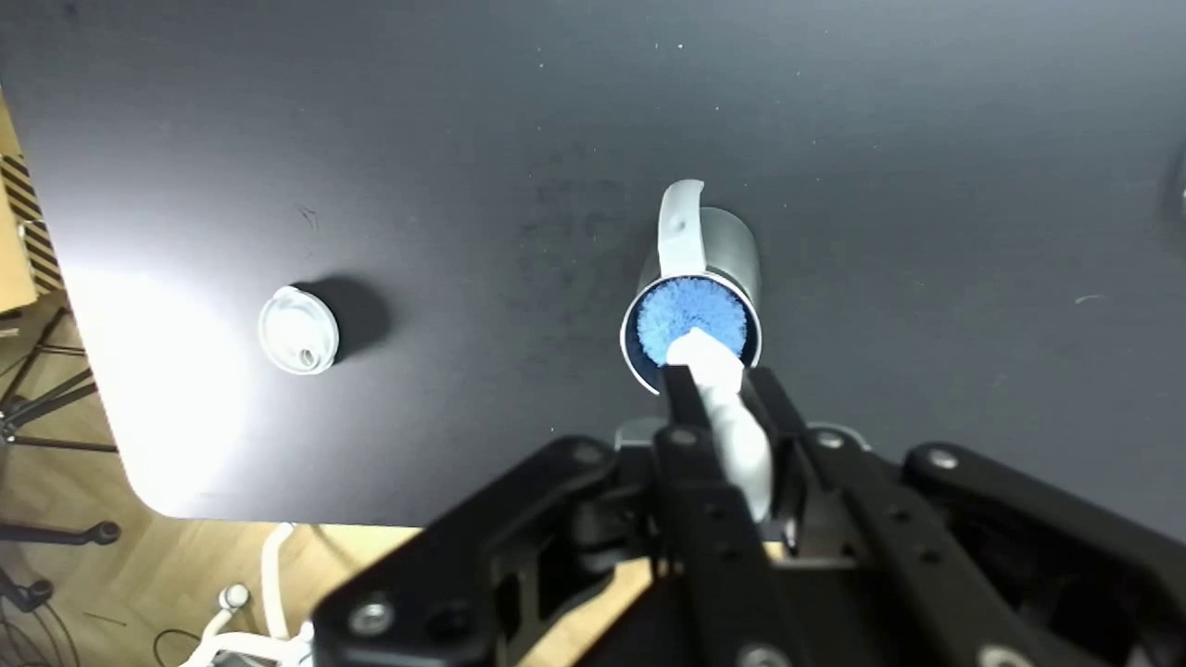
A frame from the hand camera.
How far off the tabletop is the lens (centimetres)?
62.1
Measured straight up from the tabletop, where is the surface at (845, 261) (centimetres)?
0.0
